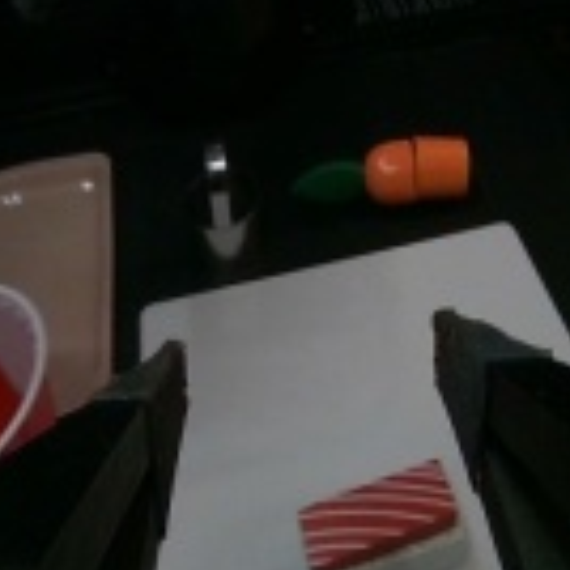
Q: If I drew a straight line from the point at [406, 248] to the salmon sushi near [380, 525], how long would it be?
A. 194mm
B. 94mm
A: A
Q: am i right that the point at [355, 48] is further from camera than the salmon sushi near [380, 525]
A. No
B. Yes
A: B
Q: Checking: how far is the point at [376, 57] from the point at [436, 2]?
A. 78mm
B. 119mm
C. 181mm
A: B
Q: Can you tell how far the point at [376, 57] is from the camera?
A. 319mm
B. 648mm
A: B
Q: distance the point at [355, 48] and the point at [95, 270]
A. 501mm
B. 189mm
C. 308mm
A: C
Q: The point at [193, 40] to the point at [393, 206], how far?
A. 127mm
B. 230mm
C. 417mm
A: B
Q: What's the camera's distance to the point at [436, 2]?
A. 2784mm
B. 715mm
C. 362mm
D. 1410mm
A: B
